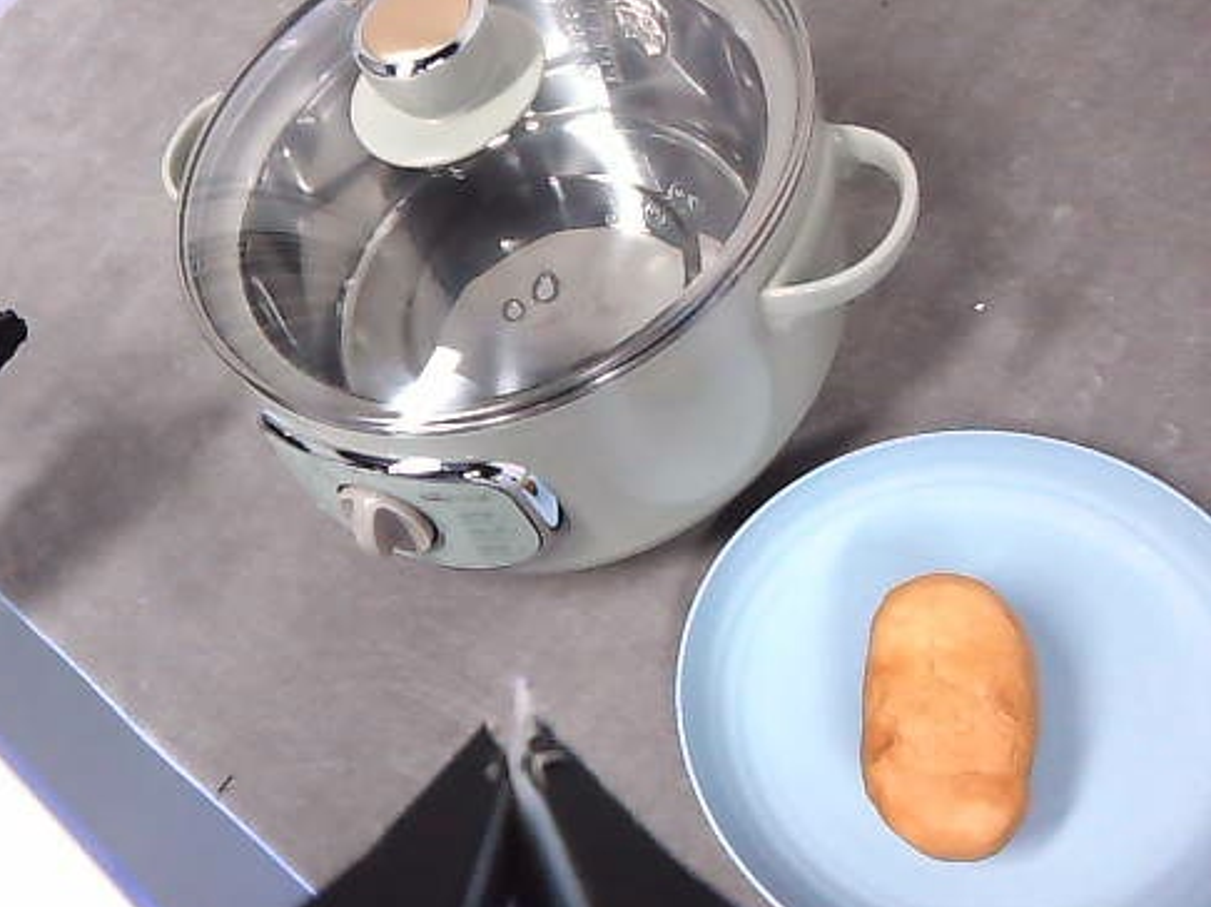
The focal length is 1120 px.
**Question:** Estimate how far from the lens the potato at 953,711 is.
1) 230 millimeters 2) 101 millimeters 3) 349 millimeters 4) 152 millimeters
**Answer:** 3

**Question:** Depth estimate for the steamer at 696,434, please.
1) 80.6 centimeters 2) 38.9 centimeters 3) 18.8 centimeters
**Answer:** 2

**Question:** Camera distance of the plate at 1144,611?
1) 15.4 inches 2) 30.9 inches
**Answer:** 1

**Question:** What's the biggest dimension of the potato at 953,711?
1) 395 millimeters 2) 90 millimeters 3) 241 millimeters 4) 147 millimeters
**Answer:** 2

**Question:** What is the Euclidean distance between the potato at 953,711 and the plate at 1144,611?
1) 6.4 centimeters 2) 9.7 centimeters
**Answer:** 2

